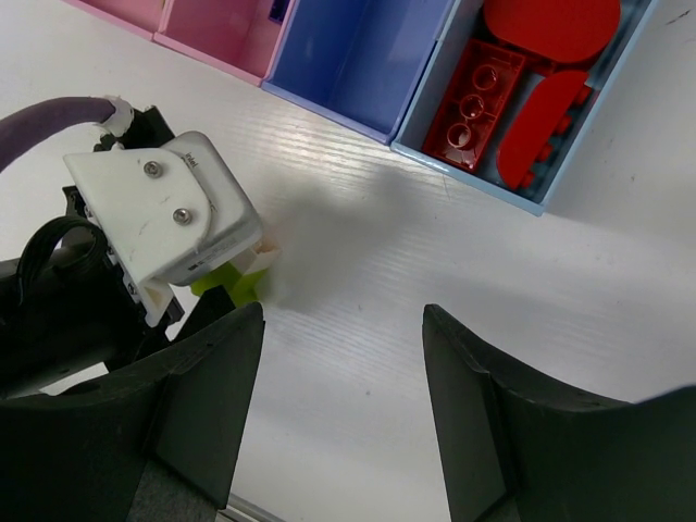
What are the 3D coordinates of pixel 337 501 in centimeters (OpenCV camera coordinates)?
(-1.5, 18.7, 32.4)

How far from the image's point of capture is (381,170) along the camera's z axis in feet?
0.906

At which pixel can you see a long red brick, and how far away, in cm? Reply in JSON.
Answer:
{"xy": [475, 100], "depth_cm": 23.2}

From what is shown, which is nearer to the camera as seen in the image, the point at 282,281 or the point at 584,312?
the point at 584,312

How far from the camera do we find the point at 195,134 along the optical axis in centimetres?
14.6

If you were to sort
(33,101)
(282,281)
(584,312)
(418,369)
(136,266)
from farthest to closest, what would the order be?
(33,101)
(282,281)
(418,369)
(584,312)
(136,266)

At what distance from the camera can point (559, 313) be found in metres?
0.252

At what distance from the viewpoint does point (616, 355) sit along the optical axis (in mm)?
245

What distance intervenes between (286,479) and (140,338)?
0.206m

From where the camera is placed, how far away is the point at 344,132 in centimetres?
28.1

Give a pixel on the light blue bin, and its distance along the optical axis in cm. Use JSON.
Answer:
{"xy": [499, 193], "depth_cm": 18.4}

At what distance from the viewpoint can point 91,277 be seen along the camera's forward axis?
181mm

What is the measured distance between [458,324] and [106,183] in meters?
0.121

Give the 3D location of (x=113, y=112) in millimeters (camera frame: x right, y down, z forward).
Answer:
(-82, -49, 142)

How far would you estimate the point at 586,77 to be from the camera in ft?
0.660

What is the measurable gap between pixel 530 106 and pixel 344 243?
14.1 cm

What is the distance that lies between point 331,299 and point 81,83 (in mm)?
278

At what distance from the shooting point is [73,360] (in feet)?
0.587

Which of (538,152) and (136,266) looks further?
(538,152)
